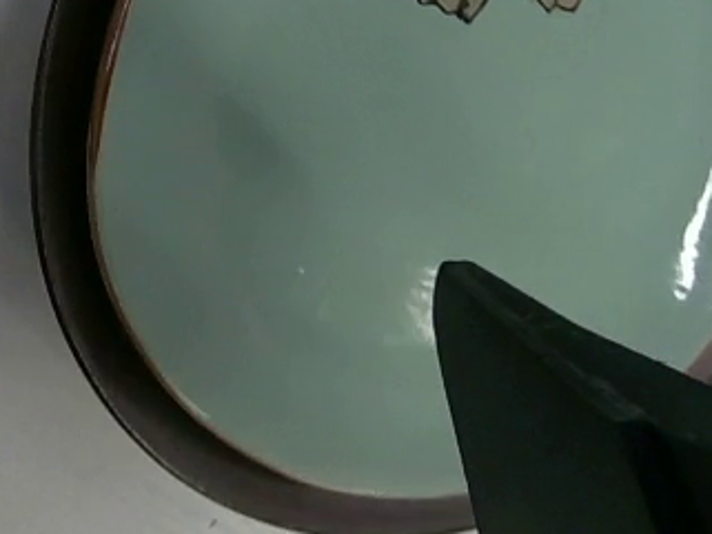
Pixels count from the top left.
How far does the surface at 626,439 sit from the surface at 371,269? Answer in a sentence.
The 3D distance between the surface at 371,269 and the surface at 626,439 comes to 5.9 inches.

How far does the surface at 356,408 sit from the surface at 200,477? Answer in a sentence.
The 3D distance between the surface at 200,477 and the surface at 356,408 comes to 1.8 inches.

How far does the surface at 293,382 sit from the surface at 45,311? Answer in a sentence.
The 3D distance between the surface at 45,311 and the surface at 293,382 comes to 2.6 inches.

